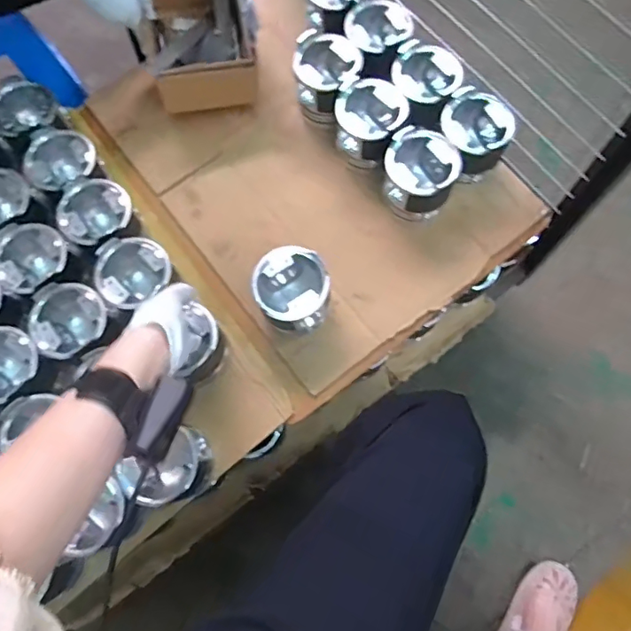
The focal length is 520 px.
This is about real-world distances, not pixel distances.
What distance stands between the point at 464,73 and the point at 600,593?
90.1 cm

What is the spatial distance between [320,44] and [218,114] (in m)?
0.193

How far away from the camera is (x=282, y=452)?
2.716 feet

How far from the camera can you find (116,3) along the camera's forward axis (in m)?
0.742

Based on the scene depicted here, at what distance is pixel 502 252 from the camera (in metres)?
0.780

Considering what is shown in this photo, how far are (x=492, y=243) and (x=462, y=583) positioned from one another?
0.627 metres

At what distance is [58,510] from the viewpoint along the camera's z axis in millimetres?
377

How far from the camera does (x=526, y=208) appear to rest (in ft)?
2.597

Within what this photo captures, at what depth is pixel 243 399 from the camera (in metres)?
0.746

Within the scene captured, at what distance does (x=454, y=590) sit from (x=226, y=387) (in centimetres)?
59.0

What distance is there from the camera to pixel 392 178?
71.6 centimetres

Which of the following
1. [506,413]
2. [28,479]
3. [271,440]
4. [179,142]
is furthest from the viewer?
[506,413]

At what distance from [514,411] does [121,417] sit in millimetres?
808

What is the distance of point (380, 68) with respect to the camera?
0.762m

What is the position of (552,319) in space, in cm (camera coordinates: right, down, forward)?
(47.9, 0.8, 105.9)

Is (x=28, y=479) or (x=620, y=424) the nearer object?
(x=28, y=479)

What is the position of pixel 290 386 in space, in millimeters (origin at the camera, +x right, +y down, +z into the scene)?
(-35, 100, 737)

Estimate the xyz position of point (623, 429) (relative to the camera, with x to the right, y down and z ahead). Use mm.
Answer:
(597, 221, 1018)

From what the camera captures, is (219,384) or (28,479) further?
(219,384)

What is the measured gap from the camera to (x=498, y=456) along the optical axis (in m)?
1.003

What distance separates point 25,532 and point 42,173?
0.550 meters

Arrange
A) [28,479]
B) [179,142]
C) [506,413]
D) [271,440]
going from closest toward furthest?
[28,479]
[271,440]
[179,142]
[506,413]

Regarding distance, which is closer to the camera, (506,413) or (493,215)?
(493,215)
